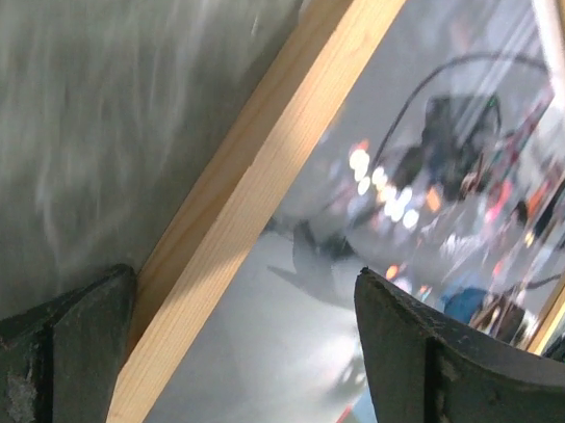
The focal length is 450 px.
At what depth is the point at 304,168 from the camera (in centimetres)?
17.6

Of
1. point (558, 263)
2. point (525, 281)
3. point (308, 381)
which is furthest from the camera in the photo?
point (558, 263)

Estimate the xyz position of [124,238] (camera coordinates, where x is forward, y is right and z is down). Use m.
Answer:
(0.144, -0.052, 0.009)

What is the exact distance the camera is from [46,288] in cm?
13.2

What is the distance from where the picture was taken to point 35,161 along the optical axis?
11.9cm

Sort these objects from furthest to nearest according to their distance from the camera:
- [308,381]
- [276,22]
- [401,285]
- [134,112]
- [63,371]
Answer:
[401,285], [308,381], [276,22], [134,112], [63,371]

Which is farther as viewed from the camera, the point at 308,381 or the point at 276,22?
the point at 308,381

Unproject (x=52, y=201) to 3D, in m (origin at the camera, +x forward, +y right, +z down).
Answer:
(0.125, -0.066, -0.003)

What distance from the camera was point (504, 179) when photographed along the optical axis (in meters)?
0.287

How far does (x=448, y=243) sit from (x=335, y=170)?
12.0cm

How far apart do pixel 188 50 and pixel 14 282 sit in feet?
0.282

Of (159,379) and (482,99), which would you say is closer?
(159,379)

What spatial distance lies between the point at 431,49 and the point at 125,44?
13.2 cm

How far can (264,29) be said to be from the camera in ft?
0.496

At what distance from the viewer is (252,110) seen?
15.2cm

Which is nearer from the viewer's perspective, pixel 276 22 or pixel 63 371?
pixel 63 371

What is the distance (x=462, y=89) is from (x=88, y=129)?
0.176 meters

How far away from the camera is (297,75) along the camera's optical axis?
0.147 meters

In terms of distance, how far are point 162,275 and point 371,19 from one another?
10.9cm

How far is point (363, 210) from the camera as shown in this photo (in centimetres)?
20.8

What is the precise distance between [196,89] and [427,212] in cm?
15.0

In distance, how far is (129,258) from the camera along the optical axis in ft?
0.483

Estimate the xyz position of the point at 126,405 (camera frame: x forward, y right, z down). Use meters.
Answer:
(0.142, -0.051, 0.064)
